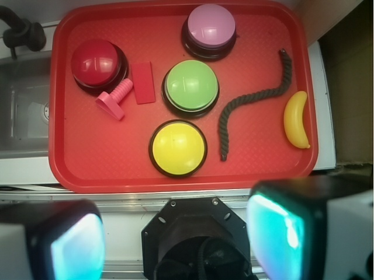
I'd like the distance from the camera to point (8, 145). Answer in meters. Answer: 0.296
Next, the distance between the green button located at (192, 86) and the yellow banana located at (296, 119). Answer in meters. Answer: 0.162
Measured from the camera, is the green button located at (192, 86) farther than point (216, 255)? Answer: Yes.
what is distance of the red tray located at (105, 163) to the camera
Answer in meters. Answer: 0.295
Which one is farther, camera-wise: point (243, 136) or point (215, 222)? Answer: point (243, 136)
So how far away from us is the yellow banana located at (296, 119) in this picture in meters? Answer: 0.278
Is the gap between the camera and point (247, 112) smaller than 0.48 metres? Answer: Yes.
